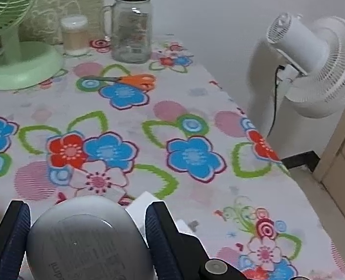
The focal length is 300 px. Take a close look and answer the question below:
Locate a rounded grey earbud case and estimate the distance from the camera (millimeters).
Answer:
(90, 268), 97 millimeters

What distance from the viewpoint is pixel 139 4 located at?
50.4 centimetres

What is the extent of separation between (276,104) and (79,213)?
0.773 meters

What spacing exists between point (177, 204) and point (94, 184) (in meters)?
0.101

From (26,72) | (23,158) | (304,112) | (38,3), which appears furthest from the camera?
(304,112)

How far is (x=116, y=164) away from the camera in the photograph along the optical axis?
376mm

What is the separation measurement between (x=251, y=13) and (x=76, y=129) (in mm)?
614

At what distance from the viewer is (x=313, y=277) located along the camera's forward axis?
288 millimetres

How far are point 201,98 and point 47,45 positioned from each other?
331 millimetres

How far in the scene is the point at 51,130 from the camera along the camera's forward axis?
40.6 centimetres

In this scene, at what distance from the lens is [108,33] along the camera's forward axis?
0.660 m

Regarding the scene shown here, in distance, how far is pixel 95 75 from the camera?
53.0 centimetres

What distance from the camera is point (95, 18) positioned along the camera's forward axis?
625 millimetres

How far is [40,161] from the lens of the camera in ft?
1.175

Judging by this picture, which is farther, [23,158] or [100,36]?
[100,36]

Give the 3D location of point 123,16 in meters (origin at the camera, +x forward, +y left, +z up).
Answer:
(0.515, 0.082, 0.227)

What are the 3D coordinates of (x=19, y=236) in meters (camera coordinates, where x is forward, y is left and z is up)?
(0.092, 0.052, -0.035)

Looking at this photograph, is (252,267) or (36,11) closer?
(252,267)
